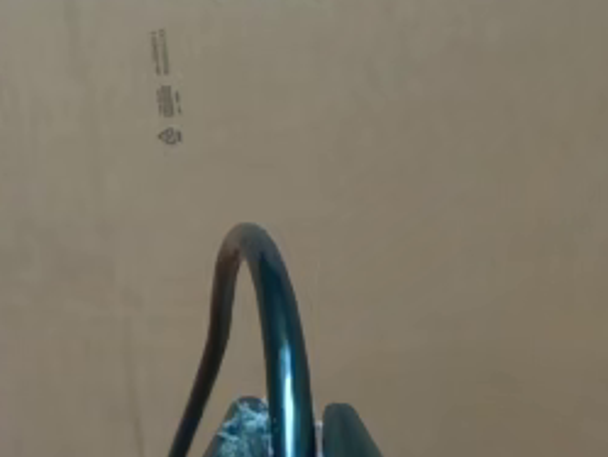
<question>Determine whether pixel (418, 367) is positioned farther from the camera than pixel (262, 145).</question>
<answer>yes</answer>
<question>How far off is pixel (94, 125) from whoever took this picture? (Unit: millimeters)</question>
<answer>508 mm</answer>
<question>How far would I have to move to get from pixel (103, 64) to pixel (328, 147) in a straight line? (Unit: millimeters)</question>
<answer>152 mm</answer>
<question>Give me the depth of pixel (294, 243). (Unit: millimeters)</question>
<answer>549 mm</answer>
<question>So how far away from us is pixel (328, 147) in this picture? (Unit: millimeters)</question>
<answer>515 mm</answer>
<question>distance from camera to pixel (365, 111)? (Unit: millimeters)</question>
<answer>502 mm</answer>
<question>Estimate the true distance between pixel (94, 125) and pixel (294, 243). (Unit: millimeters)</question>
<answer>155 mm</answer>
<question>Report the depth value at pixel (103, 64). (Unit: millimeters)</question>
<answer>488 mm</answer>
